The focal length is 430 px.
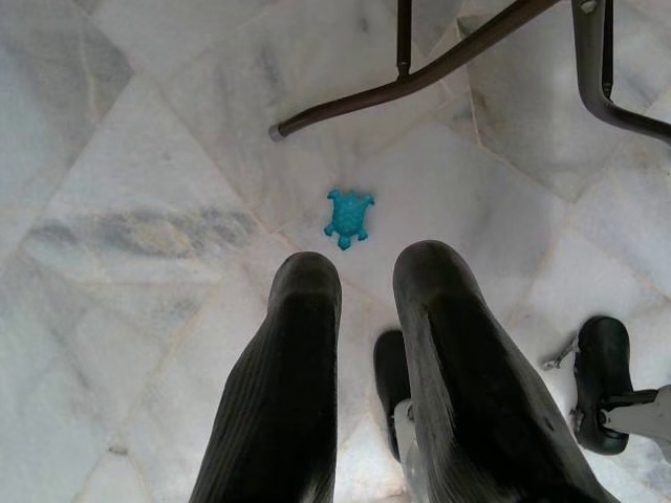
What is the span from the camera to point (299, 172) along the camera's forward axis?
0.666 m

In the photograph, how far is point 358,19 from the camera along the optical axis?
0.670m

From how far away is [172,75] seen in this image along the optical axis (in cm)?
69.1

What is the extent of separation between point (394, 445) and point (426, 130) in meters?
0.474

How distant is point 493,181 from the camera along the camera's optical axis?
2.111 ft

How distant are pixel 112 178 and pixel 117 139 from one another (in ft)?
0.211

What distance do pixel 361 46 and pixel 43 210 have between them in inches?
22.69

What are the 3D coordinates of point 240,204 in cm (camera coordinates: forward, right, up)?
(67.1, -15.3, 7.1)

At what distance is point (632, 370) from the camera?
2.072 feet

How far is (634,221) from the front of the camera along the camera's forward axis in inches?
25.01

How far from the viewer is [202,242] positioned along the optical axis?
2.200 feet

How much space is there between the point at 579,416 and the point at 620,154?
39.0 centimetres

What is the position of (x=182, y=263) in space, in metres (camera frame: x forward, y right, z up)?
(0.670, -0.244, -0.021)

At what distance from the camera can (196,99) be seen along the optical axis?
2.251 ft

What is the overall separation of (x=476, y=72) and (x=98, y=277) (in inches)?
26.52

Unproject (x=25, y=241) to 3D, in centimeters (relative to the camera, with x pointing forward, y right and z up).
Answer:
(69.4, -51.0, 1.4)

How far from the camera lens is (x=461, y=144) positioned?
2.124 ft

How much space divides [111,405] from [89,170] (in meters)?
0.377
